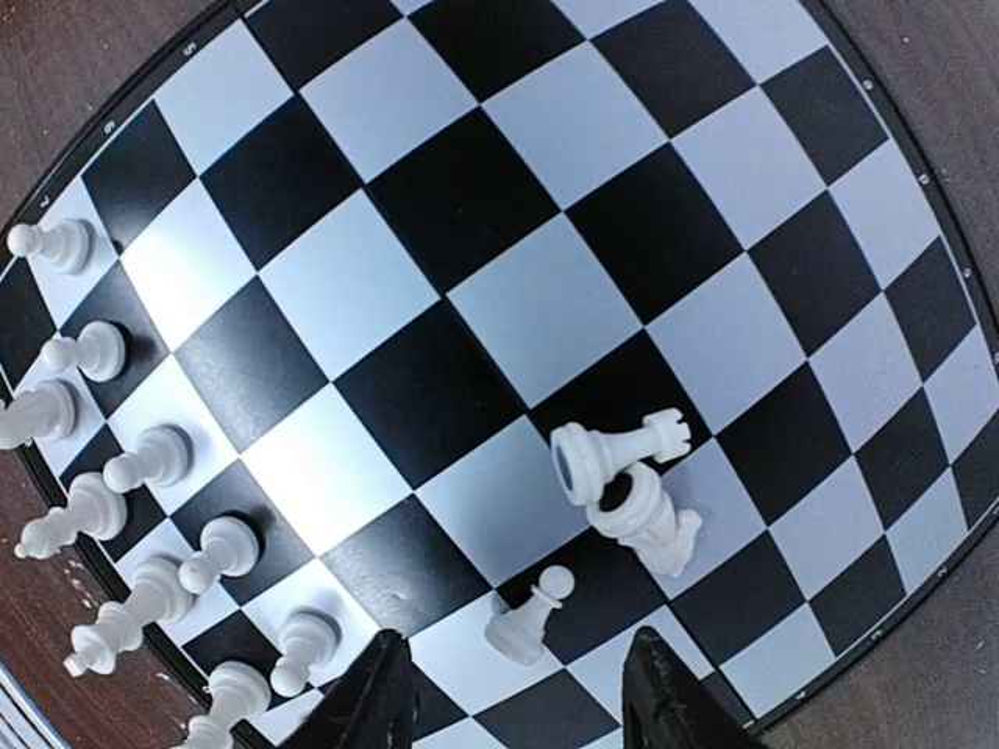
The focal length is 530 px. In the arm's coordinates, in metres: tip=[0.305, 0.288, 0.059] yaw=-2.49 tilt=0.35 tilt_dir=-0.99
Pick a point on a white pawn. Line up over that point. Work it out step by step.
White pawn: pixel (515, 632)
Where the gripper would land: (512, 586)
Error right in the picture ≈ 0.001 m
Error up in the picture ≈ -0.009 m
Picture right, in the arm's axes = (cos(yaw), sin(yaw)) = (cos(-2.49), sin(-2.49)) = (-0.795, -0.606)
Picture up, in the arm's axes = (-sin(yaw), cos(yaw)) = (0.606, -0.795)
Move = error right × picture right + error up × picture up = 0.001 × (-0.795, -0.606) + (-0.009) × (0.606, -0.795) = (-0.006, 0.007) m
New position = tip + move = (0.305, 0.288) + (-0.006, 0.007) = (0.299, 0.295) m
Distance to move = √((-0.006)² + 0.007²) = 0.009 m
Lined up to begin with (within 0.02 m)? 0.009 < 0.02, so yes
